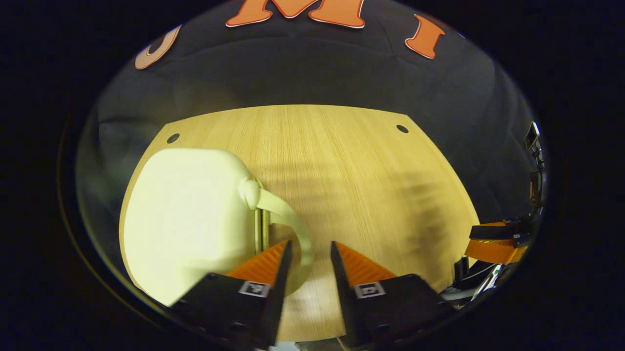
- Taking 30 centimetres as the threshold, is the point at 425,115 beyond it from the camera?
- Yes.
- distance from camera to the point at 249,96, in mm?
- Approximately 404 millimetres.
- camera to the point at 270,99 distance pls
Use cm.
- Approximately 43.6 centimetres.
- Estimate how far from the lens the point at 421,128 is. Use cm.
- Approximately 55.3 centimetres.
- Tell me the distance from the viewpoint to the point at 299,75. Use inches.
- Approximately 14.3 inches.
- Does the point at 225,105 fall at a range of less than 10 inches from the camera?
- No.
